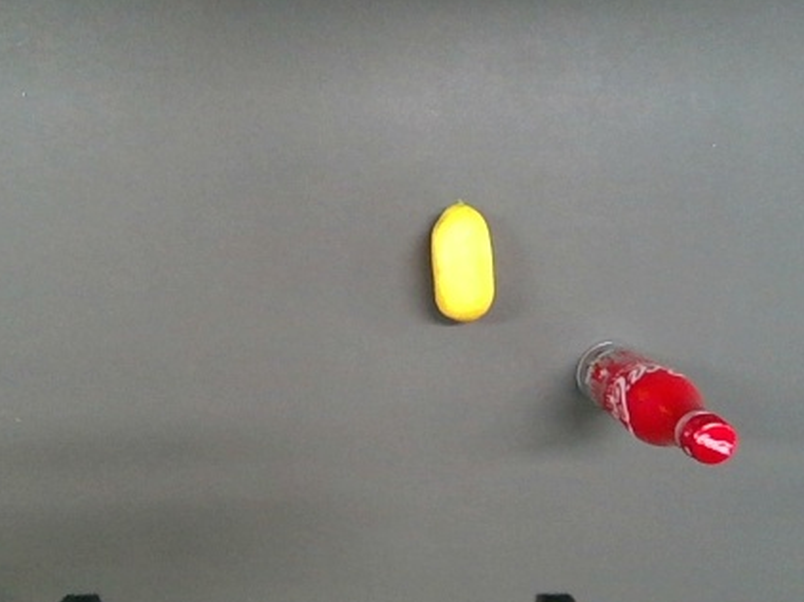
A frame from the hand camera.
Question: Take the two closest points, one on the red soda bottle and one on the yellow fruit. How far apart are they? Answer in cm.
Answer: about 9 cm

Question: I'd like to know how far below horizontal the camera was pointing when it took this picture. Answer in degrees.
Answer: about 82 deg

